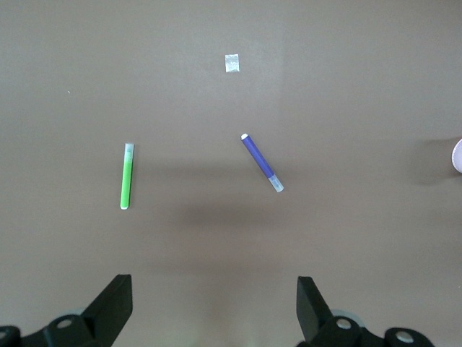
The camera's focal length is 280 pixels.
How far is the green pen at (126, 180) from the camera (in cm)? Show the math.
Actual span ~ 13.4 cm
Edges: (124, 209), (129, 143)
Span in pixels = sqrt((129 - 124)**2 + (209 - 143)**2) = 66 px
Depth = focal length * actual span / span in pixels = 280 * 13.4 / 66 = 56.8 cm
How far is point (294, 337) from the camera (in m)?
0.649
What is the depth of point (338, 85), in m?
0.508
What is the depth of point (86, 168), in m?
0.547
